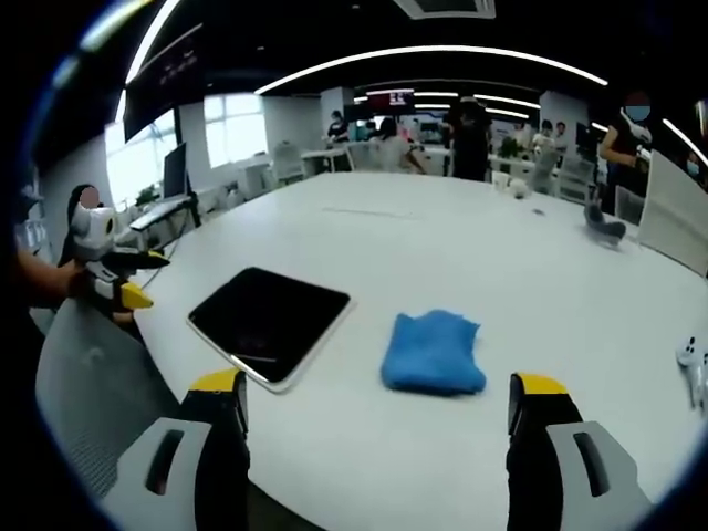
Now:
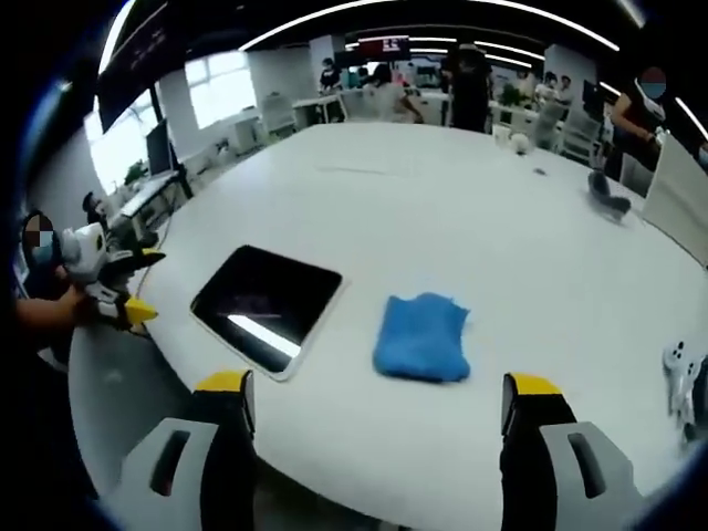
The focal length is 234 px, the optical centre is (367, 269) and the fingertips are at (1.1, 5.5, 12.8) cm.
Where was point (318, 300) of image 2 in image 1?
[323, 318]
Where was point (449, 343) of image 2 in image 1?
[461, 355]
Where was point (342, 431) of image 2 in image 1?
[343, 449]
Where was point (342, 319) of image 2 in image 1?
[347, 338]
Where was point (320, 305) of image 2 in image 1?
[325, 323]
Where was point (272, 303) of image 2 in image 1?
[275, 321]
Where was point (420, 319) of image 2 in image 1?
[430, 333]
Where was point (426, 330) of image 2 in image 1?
[436, 344]
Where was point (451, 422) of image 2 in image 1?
[468, 436]
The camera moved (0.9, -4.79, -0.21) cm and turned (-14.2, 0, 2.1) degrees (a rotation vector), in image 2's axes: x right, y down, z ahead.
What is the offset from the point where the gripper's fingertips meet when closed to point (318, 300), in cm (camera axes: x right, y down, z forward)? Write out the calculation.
Match in image 1: (323, 318)
Lens distortion: small
Without the rotation = (323, 318) rotated by (14.2, 0, -2.1) degrees = (325, 261)
Parallax in y = 261 - 300 = -39 px
Pixels from centre = 261 - 269 = -8 px
Depth = (focal length * move down - pixels from centre * move ahead) / parallax = (234 * (-4.79) - (-8) * (-0.21)) / (-39) = (-1120.86 - 1.68) / (-39) = -1122.54 / (-39) = 28.8 cm
Right of the camera ≈ -6.2 cm
Down from the camera ≈ 3.8 cm
From the fingertips = (right, down, depth) - fingertips = (-6.2, 3.8, 28.8) - (1.1, 5.5, 12.8) = (-7.3, -1.7, 16.0) cm
Between the fingers? no
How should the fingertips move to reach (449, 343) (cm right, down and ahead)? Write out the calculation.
Match in image 1: (461, 355)
Lens distortion: large, but it mostly cancels out here
Without the rotation = (461, 355) rotated by (14.2, 0, -2.1) degrees = (458, 290)
Parallax in y = 290 - 343 = -53 px
Pixels from centre = 290 - 269 = 21 px
Depth = (focal length * move down - pixels from centre * move ahead) / parallax = (234 * (-4.79) - 21 * (-0.21)) / (-53) = (-1120.86 - (-4.41)) / (-53) = -1116.45 / (-53) = 21.1 cm
Right of the camera ≈ 8.0 cm
Down from the camera ≈ 7.2 cm
From the fingertips = (right, down, depth) - fingertips = (8.0, 7.2, 21.1) - (1.1, 5.5, 12.8) = (6.9, 1.7, 8.3) cm
Between the fingers? no
